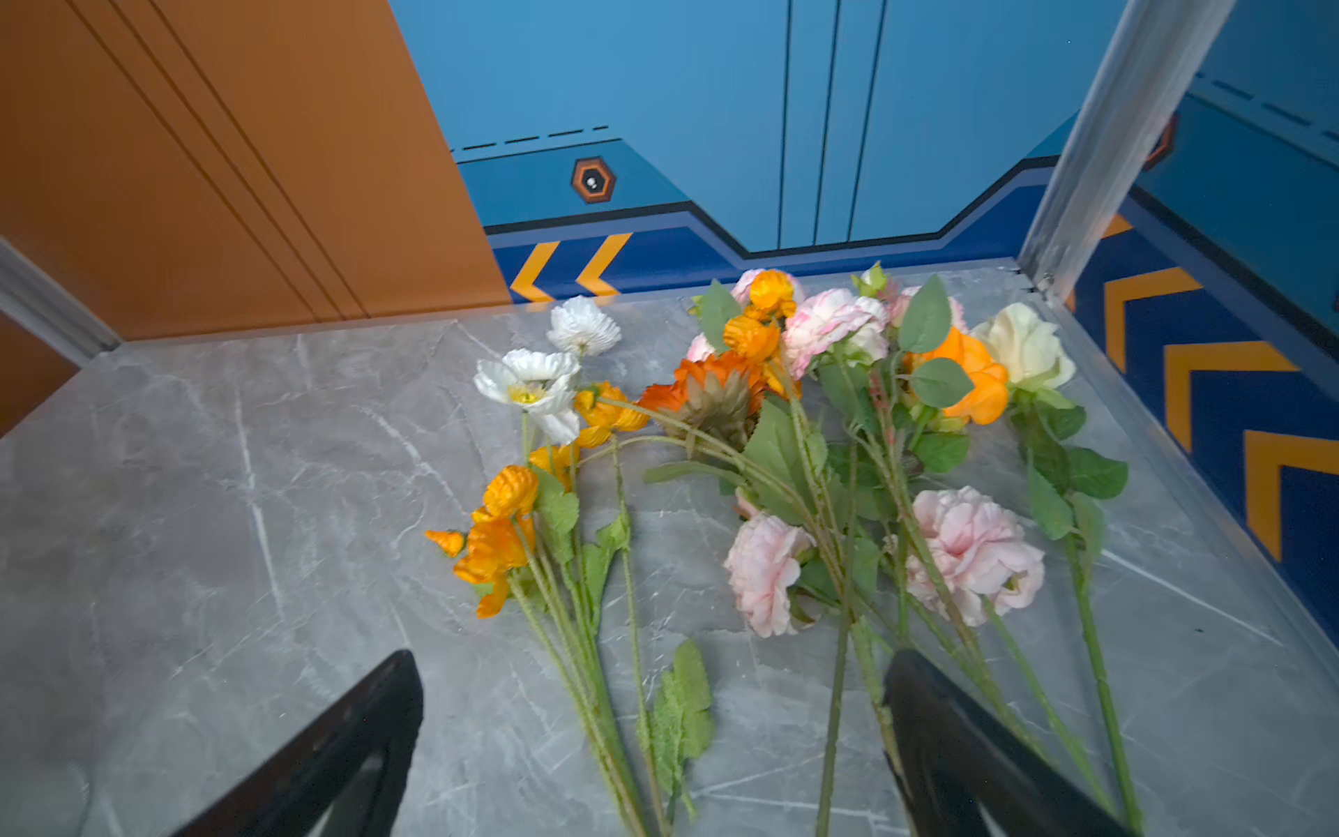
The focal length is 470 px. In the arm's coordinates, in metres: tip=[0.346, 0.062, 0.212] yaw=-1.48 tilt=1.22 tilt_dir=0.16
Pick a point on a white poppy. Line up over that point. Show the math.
White poppy: pixel (532, 381)
Spot straight below the gripper: (713, 789)
Error right in the image ≈ -0.102 m
Error up in the image ≈ 0.207 m
Image right, in the arm's axes = (cos(yaw), sin(yaw)) = (cos(-1.48), sin(-1.48)) = (0.091, -0.996)
Image up, in the arm's axes = (-sin(yaw), cos(yaw)) = (0.996, 0.091)
Move = error right · image right + error up · image up = -0.102 · (0.091, -0.996) + 0.207 · (0.996, 0.091) = (0.197, 0.120) m
New position = tip + move = (0.346, 0.062) + (0.197, 0.120) = (0.543, 0.182) m
Length of the move = √(0.197² + 0.120²) = 0.231 m
Lined up to begin with (within 0.02 m)? 0.231 ≥ 0.02, so no
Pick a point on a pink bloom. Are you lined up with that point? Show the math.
Pink bloom: pixel (760, 562)
Spot straight below the gripper: (713, 789)
Error right in the image ≈ 0.037 m
Error up in the image ≈ 0.089 m
Image right, in the arm's axes = (cos(yaw), sin(yaw)) = (cos(-1.48), sin(-1.48)) = (0.091, -0.996)
Image up, in the arm's axes = (-sin(yaw), cos(yaw)) = (0.996, 0.091)
Move = error right · image right + error up · image up = 0.037 · (0.091, -0.996) + 0.089 · (0.996, 0.091) = (0.092, -0.029) m
New position = tip + move = (0.346, 0.062) + (0.092, -0.029) = (0.438, 0.033) m
Length of the move = √(0.092² + (-0.029)²) = 0.096 m
Lined up (within 0.02 m)? 0.096 ≥ 0.02, so no
